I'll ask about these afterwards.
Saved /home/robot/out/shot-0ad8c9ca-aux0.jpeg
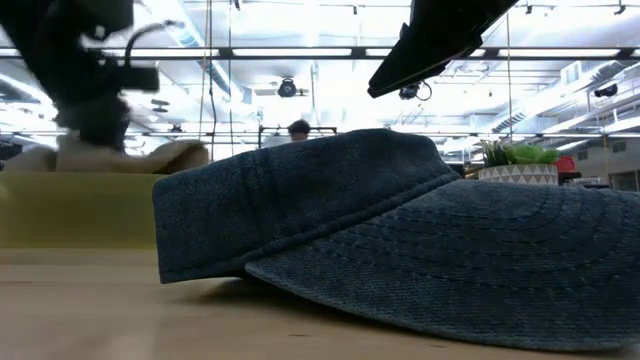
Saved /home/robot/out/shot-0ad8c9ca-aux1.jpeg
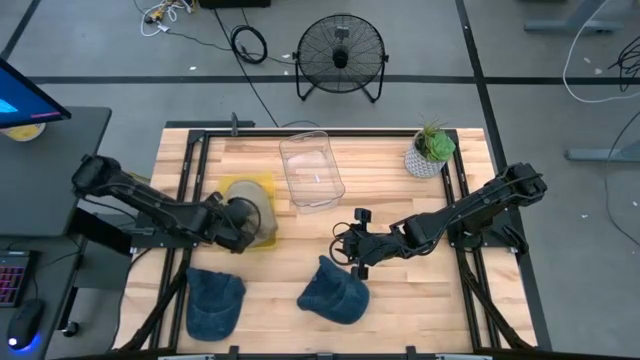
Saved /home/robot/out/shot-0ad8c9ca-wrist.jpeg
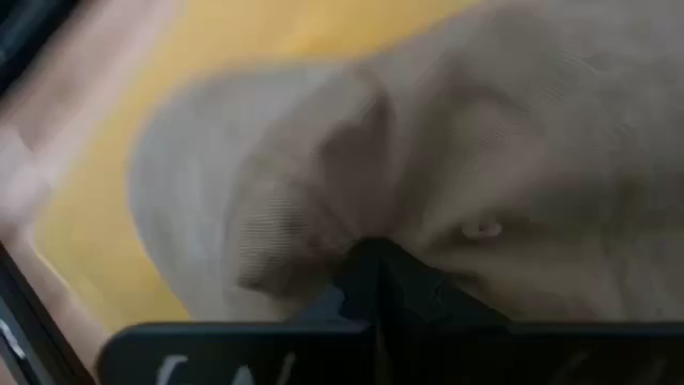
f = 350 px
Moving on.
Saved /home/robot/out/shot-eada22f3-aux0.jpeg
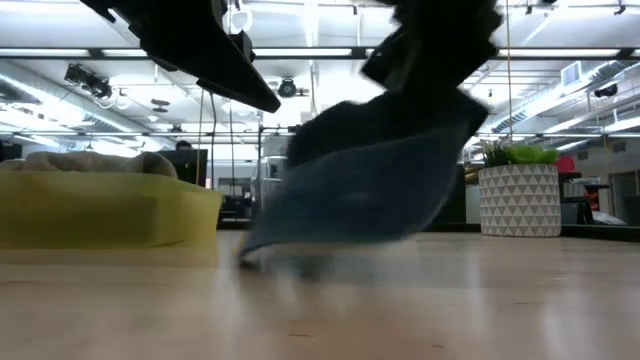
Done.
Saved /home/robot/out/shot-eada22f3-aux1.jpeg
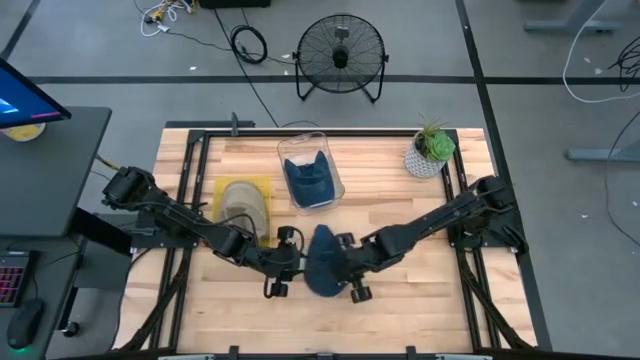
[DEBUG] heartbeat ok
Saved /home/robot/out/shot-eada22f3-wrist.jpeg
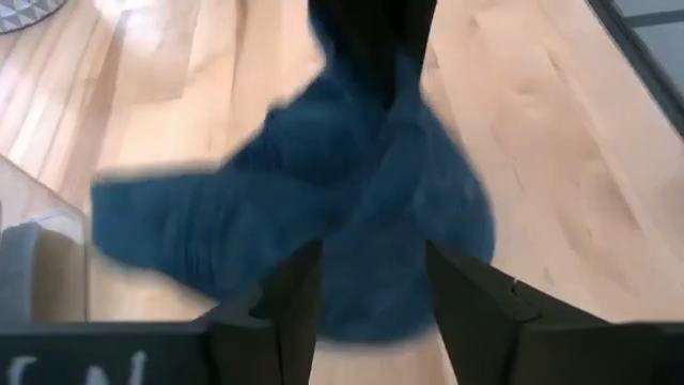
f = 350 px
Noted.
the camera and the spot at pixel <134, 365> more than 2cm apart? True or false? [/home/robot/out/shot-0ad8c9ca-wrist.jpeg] true
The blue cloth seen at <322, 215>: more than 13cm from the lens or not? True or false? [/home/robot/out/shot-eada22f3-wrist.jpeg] true
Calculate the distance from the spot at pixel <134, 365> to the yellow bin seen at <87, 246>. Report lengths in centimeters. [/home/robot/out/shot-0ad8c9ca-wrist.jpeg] about 25.5cm
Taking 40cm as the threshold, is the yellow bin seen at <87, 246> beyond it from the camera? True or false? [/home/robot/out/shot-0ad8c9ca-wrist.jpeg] false
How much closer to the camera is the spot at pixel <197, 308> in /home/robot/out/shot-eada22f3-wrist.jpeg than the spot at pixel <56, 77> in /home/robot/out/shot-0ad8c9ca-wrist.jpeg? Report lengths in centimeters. 5.7cm
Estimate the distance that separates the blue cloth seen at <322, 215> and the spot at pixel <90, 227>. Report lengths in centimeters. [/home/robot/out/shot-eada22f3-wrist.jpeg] about 19.0cm
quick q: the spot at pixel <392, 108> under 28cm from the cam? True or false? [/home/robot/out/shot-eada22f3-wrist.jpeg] true
